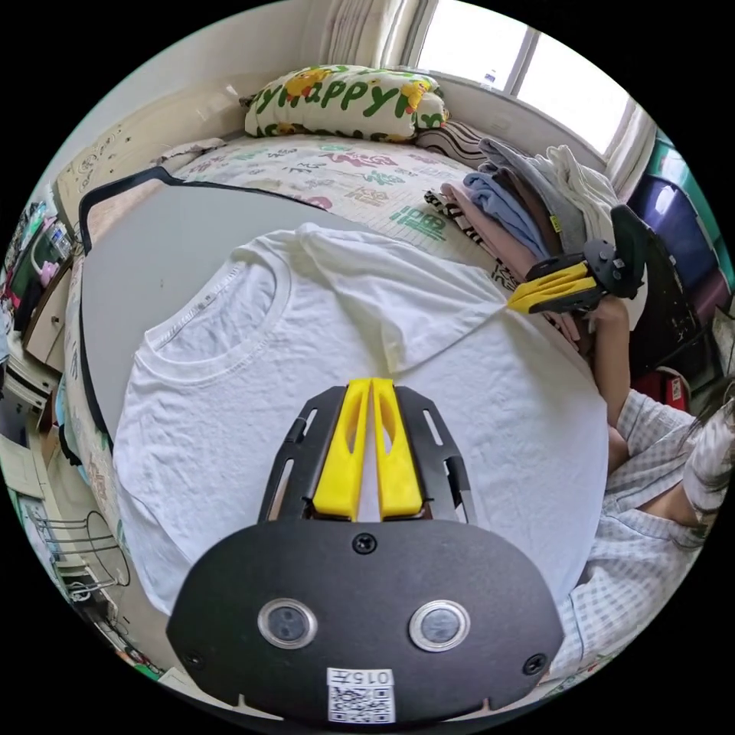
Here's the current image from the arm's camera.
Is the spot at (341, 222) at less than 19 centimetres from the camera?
no
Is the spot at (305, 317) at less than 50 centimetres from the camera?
yes
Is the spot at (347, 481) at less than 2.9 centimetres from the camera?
no
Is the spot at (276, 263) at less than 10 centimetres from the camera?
no
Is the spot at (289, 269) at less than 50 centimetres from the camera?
yes
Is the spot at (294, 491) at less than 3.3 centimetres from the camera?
no
